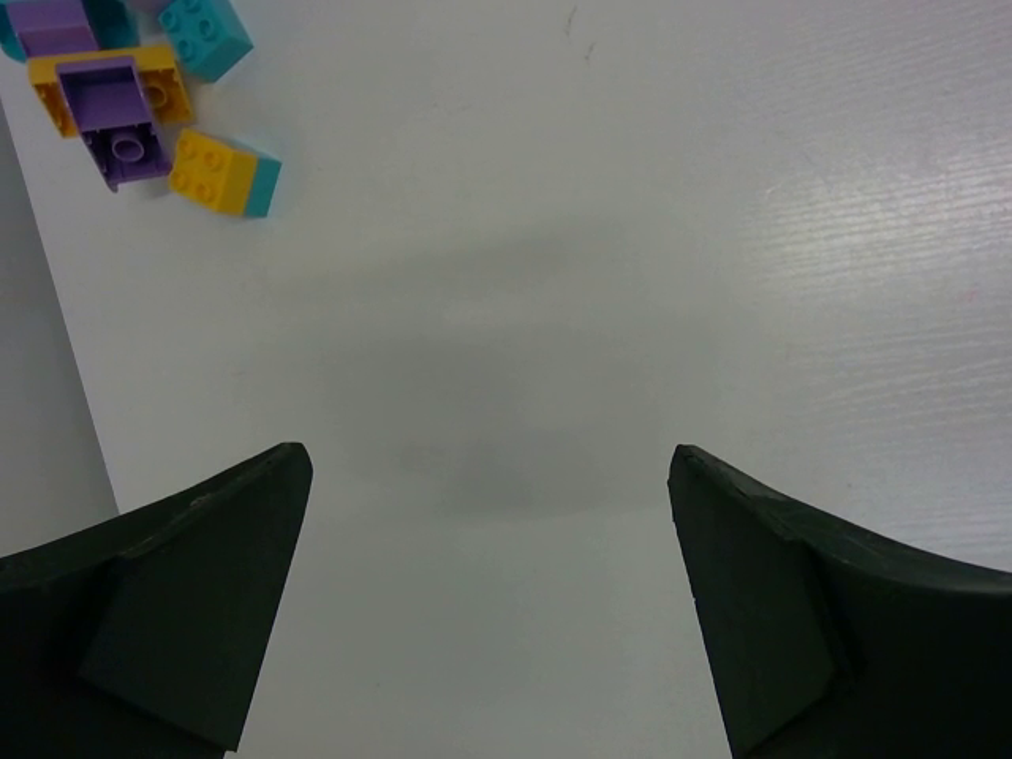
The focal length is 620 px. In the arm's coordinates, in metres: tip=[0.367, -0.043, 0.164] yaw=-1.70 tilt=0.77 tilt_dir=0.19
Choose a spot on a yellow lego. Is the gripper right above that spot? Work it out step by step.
Yellow lego: pixel (212, 173)
Spot straight below the gripper: (595, 370)
Offset right in the image ≈ -0.181 m
Offset up in the image ≈ 0.095 m
Image right, in the arm's axes = (cos(yaw), sin(yaw)) = (cos(-1.70), sin(-1.70)) = (-0.129, -0.992)
Image up, in the arm's axes = (-sin(yaw), cos(yaw)) = (0.992, -0.129)
Move = offset right × image right + offset up × image up = -0.181 × (-0.129, -0.992) + 0.095 × (0.992, -0.129) = (0.118, 0.167) m
Target = tip + move = (0.367, -0.043) + (0.118, 0.167) = (0.485, 0.124) m
Distance to move = √(0.118² + 0.167²) = 0.204 m
Lined up (within 0.02 m)? 0.204 ≥ 0.02, so no
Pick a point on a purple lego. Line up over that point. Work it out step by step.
Purple lego: pixel (103, 94)
Spot straight below the gripper: (595, 370)
Offset right in the image ≈ -0.214 m
Offset up in the image ≈ 0.128 m
Image right, in the arm's axes = (cos(yaw), sin(yaw)) = (cos(-1.70), sin(-1.70)) = (-0.129, -0.992)
Image up, in the arm's axes = (-sin(yaw), cos(yaw)) = (0.992, -0.129)
Move = offset right × image right + offset up × image up = -0.214 × (-0.129, -0.992) + 0.128 × (0.992, -0.129) = (0.155, 0.196) m
Target = tip + move = (0.367, -0.043) + (0.155, 0.196) = (0.522, 0.153) m
Distance to move = √(0.155² + 0.196²) = 0.250 m
Already lined up (within 0.02 m)? 0.250 ≥ 0.02, so no
